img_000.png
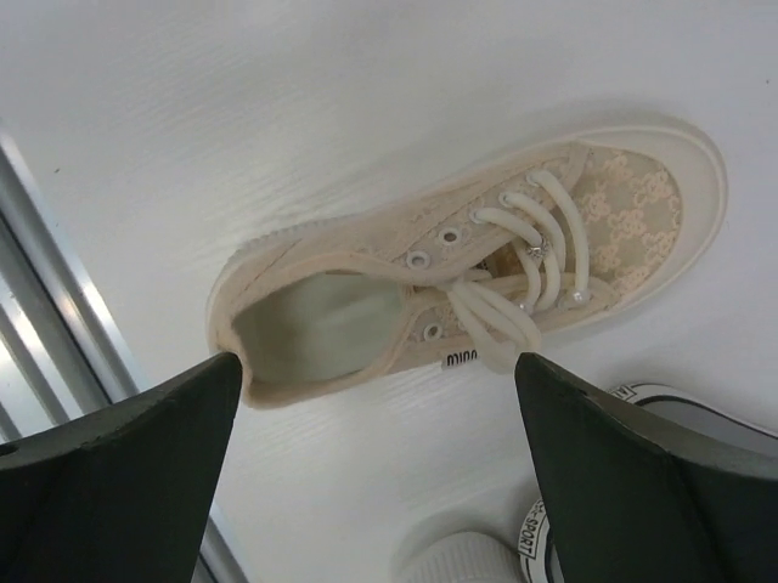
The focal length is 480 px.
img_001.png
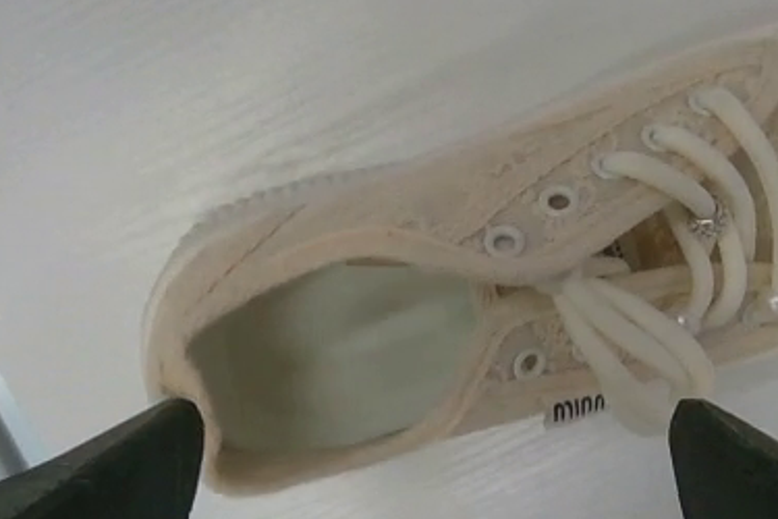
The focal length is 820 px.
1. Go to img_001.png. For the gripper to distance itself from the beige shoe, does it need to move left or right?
left
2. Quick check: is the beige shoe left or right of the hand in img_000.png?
right
